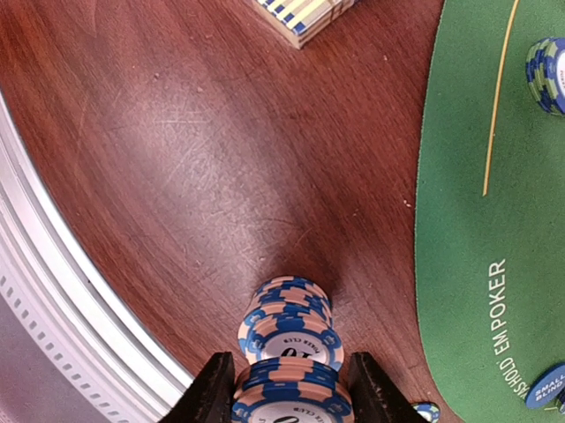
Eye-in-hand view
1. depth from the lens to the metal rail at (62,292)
0.156 m
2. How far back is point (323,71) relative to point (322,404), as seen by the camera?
0.043 m
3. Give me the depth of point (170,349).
0.159 m
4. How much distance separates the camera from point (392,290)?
0.138 m
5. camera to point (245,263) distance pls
0.140 m
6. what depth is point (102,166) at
0.134 m
